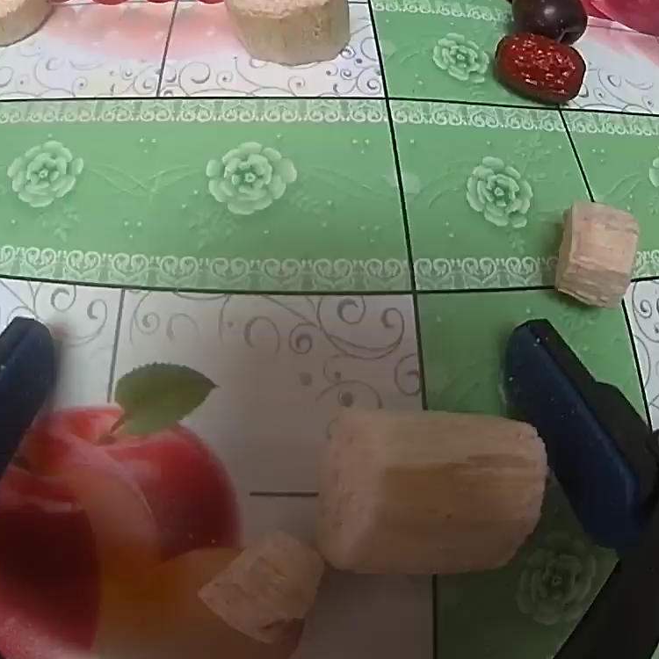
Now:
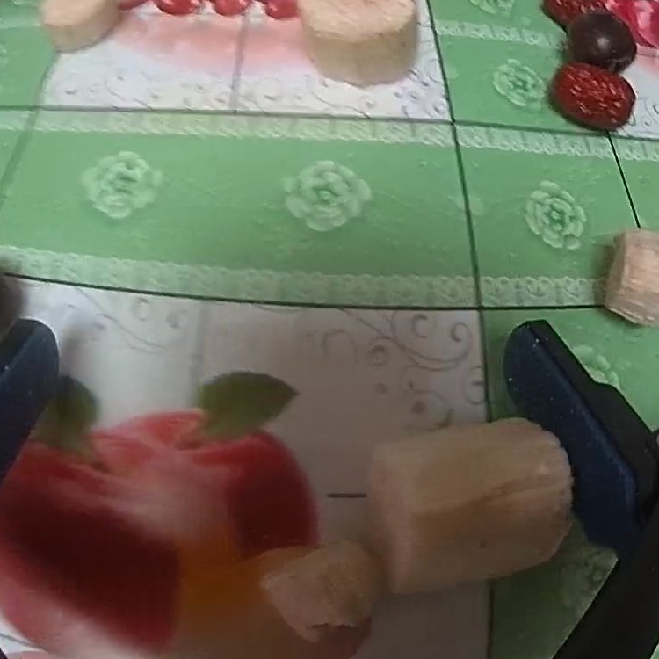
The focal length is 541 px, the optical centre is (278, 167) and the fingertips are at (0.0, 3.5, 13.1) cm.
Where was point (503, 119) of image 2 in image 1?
[441, 94]
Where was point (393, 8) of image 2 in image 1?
out of view
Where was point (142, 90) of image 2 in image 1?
[70, 79]
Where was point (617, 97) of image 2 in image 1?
[565, 67]
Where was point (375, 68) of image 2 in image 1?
[303, 45]
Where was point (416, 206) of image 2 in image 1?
[346, 185]
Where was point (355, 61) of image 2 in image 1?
[282, 40]
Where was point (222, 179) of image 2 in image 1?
[145, 165]
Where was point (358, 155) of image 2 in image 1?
[286, 135]
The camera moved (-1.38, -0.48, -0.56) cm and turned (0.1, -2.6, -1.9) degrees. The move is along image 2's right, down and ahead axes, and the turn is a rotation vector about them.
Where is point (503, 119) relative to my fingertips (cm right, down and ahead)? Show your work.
Match in image 1: (441, 94)
Lens distortion: too large to triangulate
Estimated depth ≈ 16.1 cm
Right of the camera ≈ 7.1 cm
Down from the camera ≈ -1.5 cm
Offset = (right, down, depth) - fingertips = (7.1, -1.5, 16.1) - (0.0, 3.5, 13.1) = (7.1, -5.0, 3.0) cm
If I closed now, would that point be between the fingertips? no
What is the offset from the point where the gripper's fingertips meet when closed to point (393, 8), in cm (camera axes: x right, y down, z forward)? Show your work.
Match in image 1: out of view, so can't triangulate
Estimated depth ≈ 15.0 cm
Right of the camera ≈ 3.3 cm
Down from the camera ≈ -4.6 cm
Offset = (right, down, depth) - fingertips = (3.3, -4.6, 15.0) - (0.0, 3.5, 13.1) = (3.3, -8.1, 1.9) cm
If I closed now, would that point be between the fingertips? no
